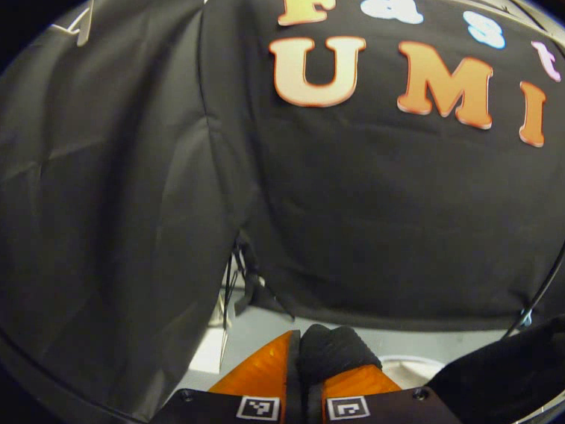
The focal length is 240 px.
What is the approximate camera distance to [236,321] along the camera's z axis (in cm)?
95.0

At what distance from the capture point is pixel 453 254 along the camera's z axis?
730 mm

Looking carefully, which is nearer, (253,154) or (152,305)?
(152,305)

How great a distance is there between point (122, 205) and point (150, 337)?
0.534 metres

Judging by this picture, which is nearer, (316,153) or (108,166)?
(108,166)

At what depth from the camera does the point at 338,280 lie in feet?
3.053

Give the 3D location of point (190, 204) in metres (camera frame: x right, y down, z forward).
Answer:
(-0.338, -0.033, 0.833)

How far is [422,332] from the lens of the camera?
2.730ft

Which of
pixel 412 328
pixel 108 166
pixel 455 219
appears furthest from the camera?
pixel 412 328

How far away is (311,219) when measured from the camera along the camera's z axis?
0.881m

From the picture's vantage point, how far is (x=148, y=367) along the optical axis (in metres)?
0.614

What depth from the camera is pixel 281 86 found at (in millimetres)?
741

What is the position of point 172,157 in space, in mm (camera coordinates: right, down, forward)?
(-388, -217, 755)

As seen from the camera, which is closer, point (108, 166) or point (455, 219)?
point (108, 166)

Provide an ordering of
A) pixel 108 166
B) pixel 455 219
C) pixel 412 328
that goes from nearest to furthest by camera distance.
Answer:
1. pixel 108 166
2. pixel 455 219
3. pixel 412 328

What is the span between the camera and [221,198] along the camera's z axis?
0.920 metres

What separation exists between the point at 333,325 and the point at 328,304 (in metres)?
0.115

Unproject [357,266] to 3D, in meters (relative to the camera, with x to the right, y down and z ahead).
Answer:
(0.293, 0.240, 0.877)

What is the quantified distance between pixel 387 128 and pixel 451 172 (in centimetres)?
27.2

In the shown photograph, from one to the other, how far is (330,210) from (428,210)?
351mm

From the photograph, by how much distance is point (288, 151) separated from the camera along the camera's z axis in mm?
829

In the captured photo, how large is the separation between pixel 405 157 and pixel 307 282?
2.289 ft

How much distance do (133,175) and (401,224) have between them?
2.971 feet
